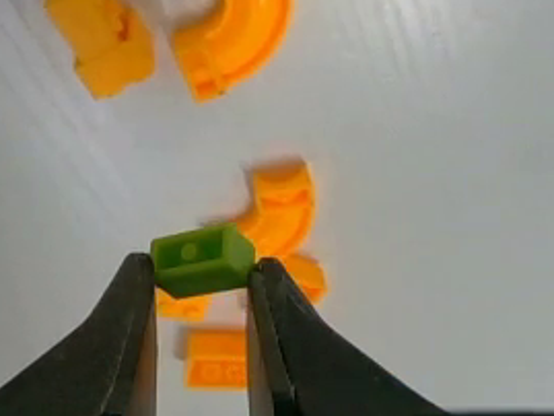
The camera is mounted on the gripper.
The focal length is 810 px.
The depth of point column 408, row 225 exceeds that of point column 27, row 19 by 5.7 cm.
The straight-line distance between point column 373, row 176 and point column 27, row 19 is 10.2 cm.
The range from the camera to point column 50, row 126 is 20.4 cm.
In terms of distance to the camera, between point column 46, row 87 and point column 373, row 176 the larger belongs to point column 373, row 176.
